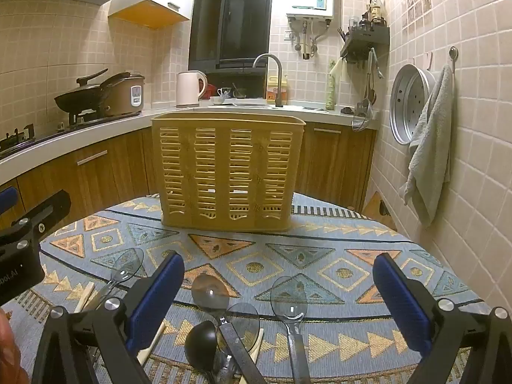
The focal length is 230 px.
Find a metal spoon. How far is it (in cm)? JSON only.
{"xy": [210, 292], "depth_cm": 20.4}
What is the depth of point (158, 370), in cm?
11.9
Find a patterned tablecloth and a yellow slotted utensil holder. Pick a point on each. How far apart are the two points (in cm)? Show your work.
Patterned tablecloth: at (318, 257), depth ≈ 27.4 cm
Yellow slotted utensil holder: at (228, 174), depth ≈ 27.2 cm
Gap across the image ≈ 14.8 cm
Depth gap = 27.4 - 27.2 = 0.2 cm
Straight-line distance = √(gap across the image² + depth gap²) = √(14.8² + 0.2²) = 14.8 cm
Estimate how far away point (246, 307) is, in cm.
19.5
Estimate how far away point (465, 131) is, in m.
0.39
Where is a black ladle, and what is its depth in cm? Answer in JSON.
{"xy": [202, 343], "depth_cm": 13.1}
